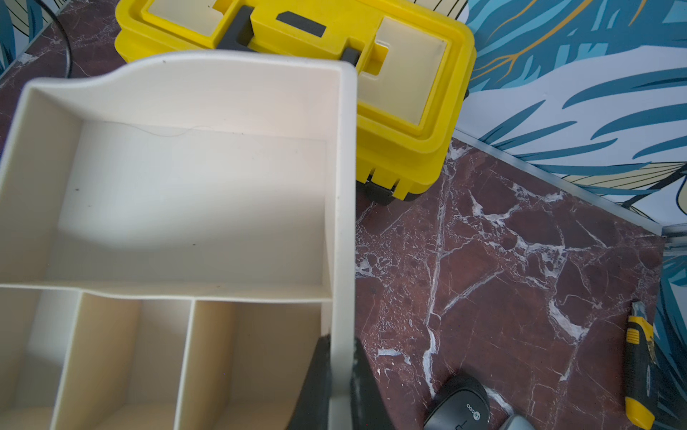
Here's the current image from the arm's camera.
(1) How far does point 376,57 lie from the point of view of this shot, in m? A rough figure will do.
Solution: about 0.25 metres
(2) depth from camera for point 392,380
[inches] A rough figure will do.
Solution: about 13 inches
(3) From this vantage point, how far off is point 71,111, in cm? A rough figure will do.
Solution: about 14 centimetres
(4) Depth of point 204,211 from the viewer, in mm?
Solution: about 144 millimetres
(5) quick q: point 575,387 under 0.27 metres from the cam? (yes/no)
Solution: no
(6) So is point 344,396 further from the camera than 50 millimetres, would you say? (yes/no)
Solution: yes
